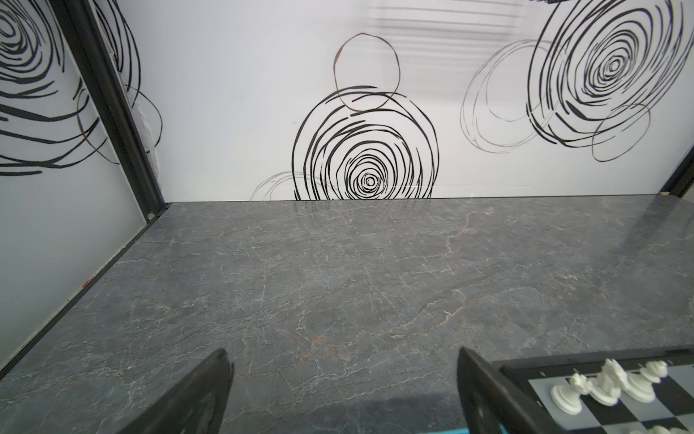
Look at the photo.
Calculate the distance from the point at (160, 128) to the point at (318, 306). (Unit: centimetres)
43.1 cm
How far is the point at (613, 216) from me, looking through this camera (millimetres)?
476 mm
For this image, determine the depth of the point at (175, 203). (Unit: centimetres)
45.5 cm
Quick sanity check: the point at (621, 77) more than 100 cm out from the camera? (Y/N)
N
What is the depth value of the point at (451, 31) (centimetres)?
41.7 cm
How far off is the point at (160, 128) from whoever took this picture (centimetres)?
44.5 cm
